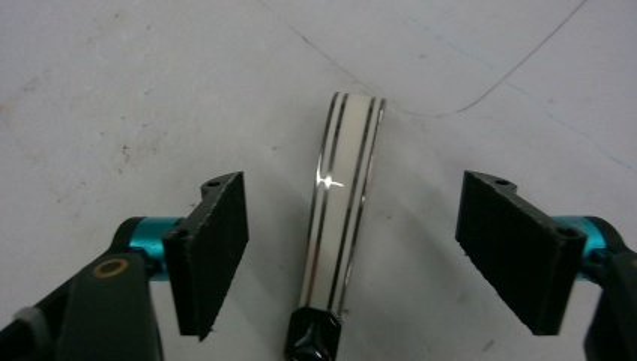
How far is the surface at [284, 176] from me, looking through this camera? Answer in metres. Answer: 0.125 metres
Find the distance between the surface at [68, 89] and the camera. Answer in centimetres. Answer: 15.0 centimetres
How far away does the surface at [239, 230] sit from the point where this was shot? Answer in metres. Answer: 0.092 metres
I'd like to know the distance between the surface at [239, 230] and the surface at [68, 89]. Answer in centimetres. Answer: 12.4 centimetres
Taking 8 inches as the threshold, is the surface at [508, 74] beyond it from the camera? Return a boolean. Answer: False
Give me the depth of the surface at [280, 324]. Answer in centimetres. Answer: 11.0 centimetres
